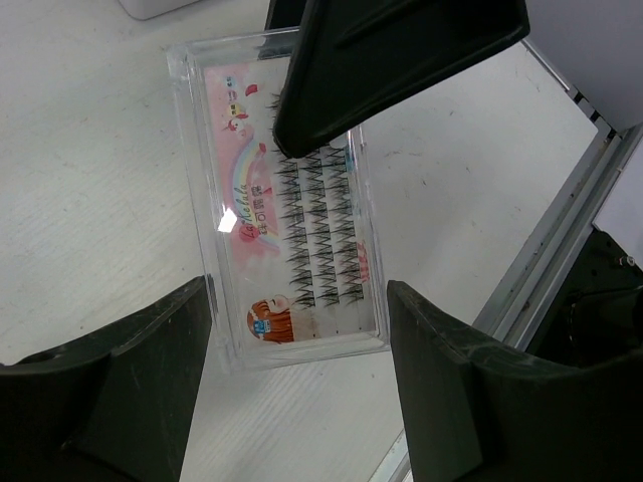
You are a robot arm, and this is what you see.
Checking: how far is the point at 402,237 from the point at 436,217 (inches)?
around 1.6 inches
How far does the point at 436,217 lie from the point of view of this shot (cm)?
around 32.7 centimetres
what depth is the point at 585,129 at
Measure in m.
around 0.423 metres
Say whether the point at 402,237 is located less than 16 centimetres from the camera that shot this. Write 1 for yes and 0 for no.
0
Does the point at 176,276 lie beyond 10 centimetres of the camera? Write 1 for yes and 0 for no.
1
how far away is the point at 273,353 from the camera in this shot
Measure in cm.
around 14.9 centimetres
